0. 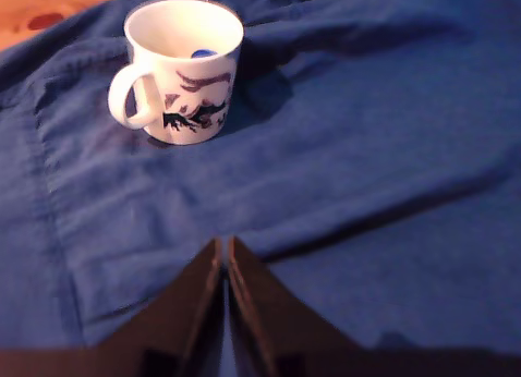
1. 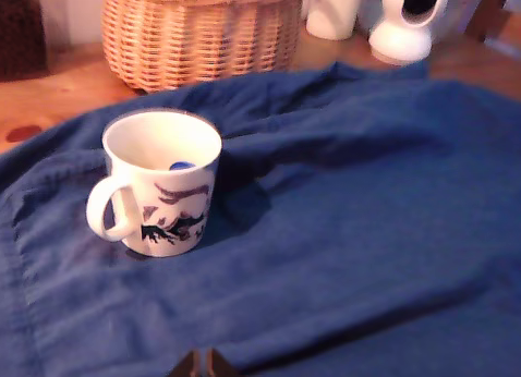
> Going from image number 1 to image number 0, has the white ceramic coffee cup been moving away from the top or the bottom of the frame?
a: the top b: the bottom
b
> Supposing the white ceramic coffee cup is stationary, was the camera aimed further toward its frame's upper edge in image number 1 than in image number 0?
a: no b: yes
b
